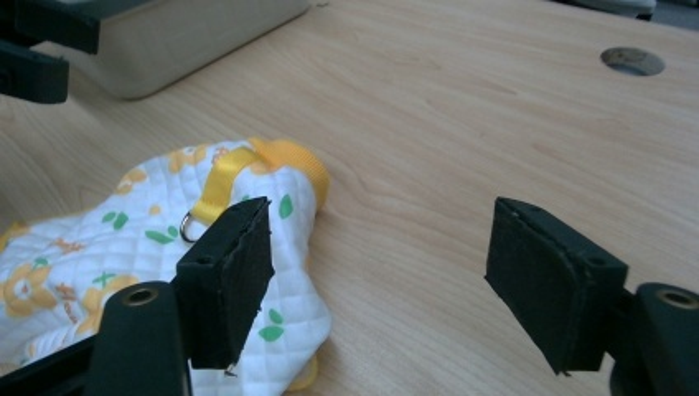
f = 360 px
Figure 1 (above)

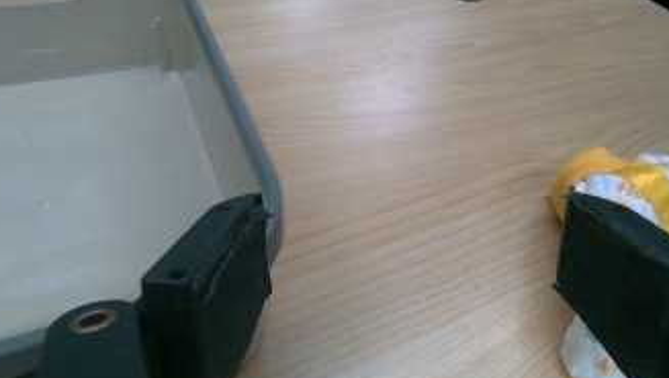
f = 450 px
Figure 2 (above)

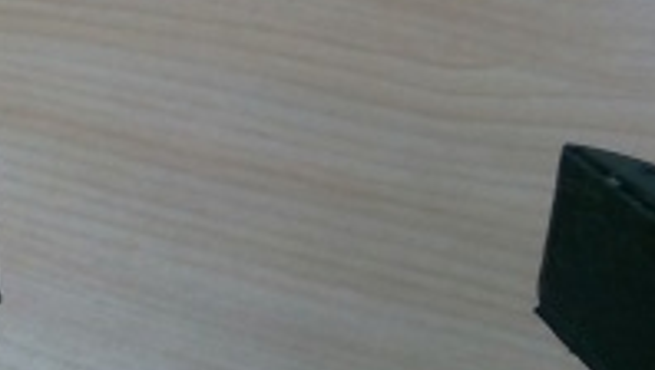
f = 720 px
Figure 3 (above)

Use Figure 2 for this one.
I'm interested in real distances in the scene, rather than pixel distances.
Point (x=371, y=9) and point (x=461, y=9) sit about ten centimetres from each other.
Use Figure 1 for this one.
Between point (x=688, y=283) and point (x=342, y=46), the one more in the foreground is point (x=688, y=283).
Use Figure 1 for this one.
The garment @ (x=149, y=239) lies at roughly eighteen centimetres from the camera.
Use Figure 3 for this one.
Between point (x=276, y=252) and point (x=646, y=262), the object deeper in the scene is point (x=276, y=252).
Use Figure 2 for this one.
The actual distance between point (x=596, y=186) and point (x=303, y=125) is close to nineteen centimetres.
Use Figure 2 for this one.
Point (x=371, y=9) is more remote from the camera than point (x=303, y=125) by thirteen centimetres.
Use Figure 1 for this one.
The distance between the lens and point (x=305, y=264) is sixteen centimetres.
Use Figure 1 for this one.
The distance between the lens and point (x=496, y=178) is twenty-four centimetres.
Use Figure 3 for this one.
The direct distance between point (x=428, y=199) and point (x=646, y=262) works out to nine centimetres.
